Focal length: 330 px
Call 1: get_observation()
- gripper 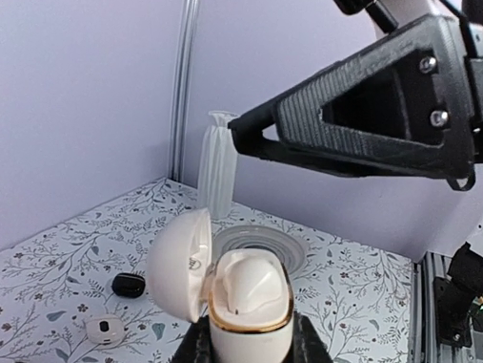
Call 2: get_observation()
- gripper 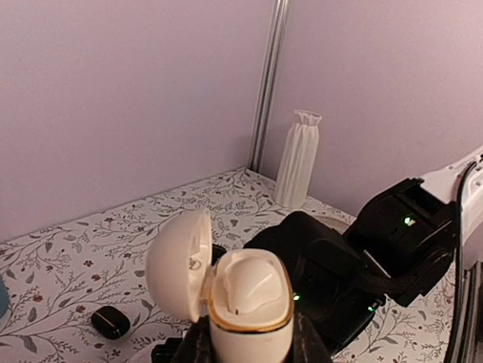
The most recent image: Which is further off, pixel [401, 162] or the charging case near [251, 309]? It's pixel [401, 162].
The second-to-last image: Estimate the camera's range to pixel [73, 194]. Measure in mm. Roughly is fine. Pixel [73, 194] sits about 652 millimetres away.
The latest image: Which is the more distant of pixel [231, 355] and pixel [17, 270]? Pixel [17, 270] is further.
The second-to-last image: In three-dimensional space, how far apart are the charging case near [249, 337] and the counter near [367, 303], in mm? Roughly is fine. They're about 541 millimetres apart.
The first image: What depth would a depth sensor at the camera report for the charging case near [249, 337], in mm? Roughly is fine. The charging case near [249, 337] sits about 71 millimetres away.
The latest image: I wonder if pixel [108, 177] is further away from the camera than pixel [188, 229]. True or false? true
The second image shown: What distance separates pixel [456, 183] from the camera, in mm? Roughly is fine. About 241 millimetres.
